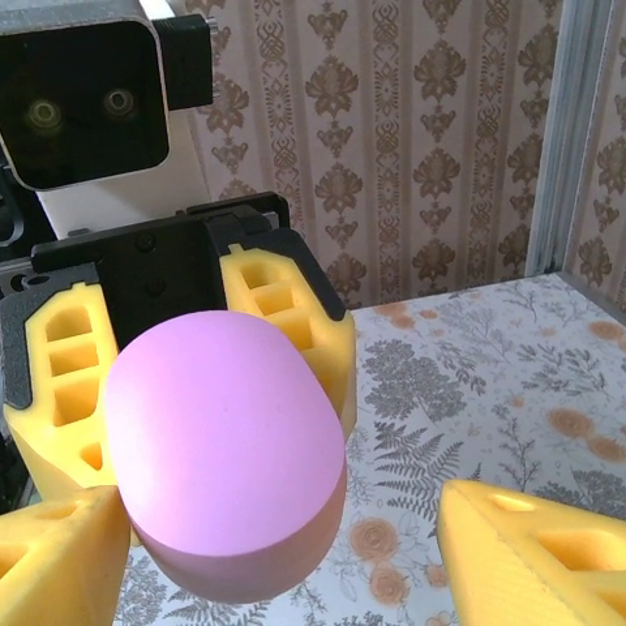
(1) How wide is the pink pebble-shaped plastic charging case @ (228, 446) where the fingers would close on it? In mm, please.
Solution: 39 millimetres, roughly.
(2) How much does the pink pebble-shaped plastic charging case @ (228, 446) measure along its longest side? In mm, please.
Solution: Around 56 millimetres long.
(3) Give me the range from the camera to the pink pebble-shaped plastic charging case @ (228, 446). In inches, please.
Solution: Roughly 3.4 inches.
